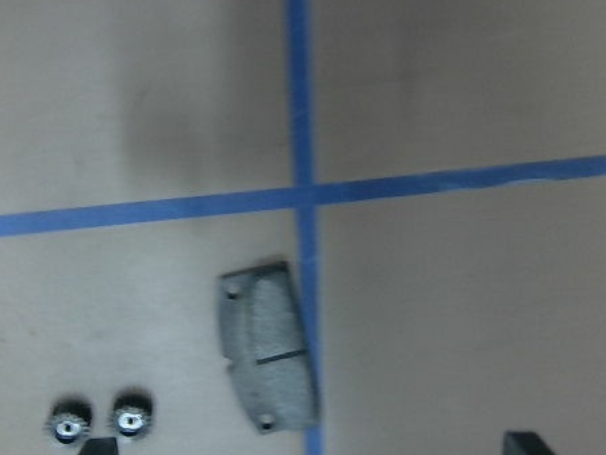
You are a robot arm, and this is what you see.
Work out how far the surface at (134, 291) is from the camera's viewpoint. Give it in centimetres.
29.5 centimetres
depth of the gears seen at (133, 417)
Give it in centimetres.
31.0 centimetres
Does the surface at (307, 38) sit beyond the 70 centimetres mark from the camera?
nope
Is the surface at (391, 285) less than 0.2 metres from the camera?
nope
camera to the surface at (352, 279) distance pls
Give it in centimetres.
31.2 centimetres
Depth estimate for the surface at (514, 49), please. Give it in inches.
11.5 inches
